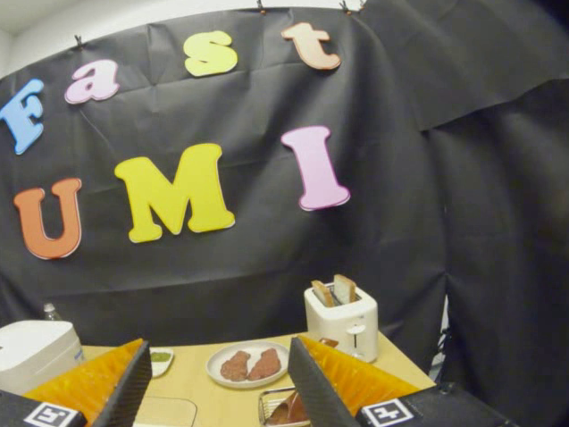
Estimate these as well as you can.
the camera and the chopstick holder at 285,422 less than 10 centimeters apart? no
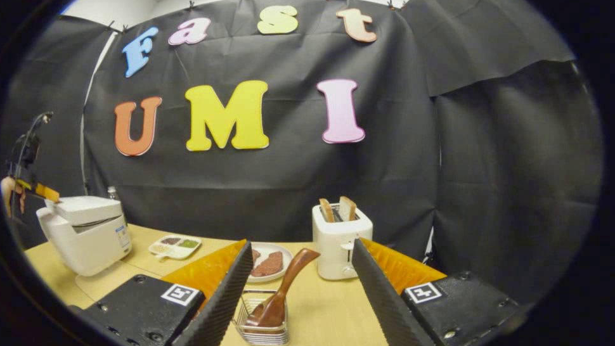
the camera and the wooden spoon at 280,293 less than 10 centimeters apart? no
